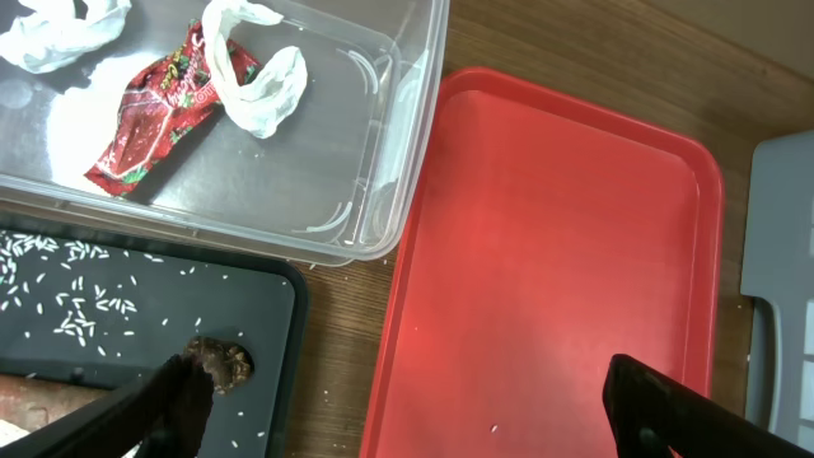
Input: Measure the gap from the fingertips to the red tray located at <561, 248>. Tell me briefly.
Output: About 29.2cm from the red tray.
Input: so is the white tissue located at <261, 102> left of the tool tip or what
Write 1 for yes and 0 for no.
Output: 1
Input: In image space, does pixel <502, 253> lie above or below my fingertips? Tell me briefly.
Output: In the picture, pixel <502, 253> is above the fingertips.
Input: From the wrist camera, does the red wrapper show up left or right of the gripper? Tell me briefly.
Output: left
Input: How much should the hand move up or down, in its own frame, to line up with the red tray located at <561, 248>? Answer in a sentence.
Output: Shift 9.8cm down.
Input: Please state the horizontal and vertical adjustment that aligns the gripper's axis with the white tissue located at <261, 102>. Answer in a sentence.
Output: Move 9.9cm to the left and 2.7cm up.
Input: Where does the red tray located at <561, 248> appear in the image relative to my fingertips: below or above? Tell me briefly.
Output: In the image, the red tray located at <561, 248> is above the fingertips.
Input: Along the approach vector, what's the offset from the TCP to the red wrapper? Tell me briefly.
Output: The red wrapper: 21.3cm.
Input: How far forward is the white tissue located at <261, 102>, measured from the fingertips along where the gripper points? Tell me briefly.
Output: 21.8cm ahead.
